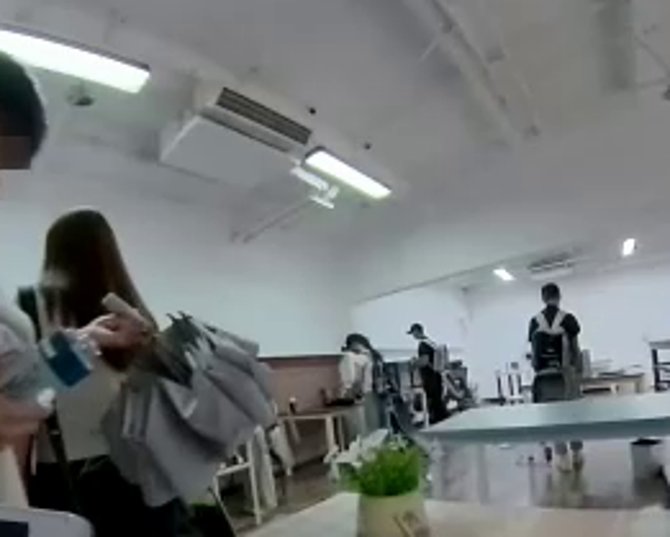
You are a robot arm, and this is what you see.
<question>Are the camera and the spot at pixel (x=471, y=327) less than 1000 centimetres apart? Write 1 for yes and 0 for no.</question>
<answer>1</answer>
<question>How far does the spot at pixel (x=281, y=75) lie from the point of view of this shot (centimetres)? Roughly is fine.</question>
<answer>316 centimetres.</answer>
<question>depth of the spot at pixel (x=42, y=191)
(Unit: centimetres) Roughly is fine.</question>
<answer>279 centimetres.</answer>
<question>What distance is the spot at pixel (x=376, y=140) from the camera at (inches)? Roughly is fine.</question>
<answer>166 inches.</answer>
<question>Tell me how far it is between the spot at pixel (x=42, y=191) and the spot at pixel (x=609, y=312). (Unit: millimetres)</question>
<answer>6674 millimetres.</answer>
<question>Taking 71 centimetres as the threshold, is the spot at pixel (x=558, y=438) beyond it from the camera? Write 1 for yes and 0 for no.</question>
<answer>1</answer>
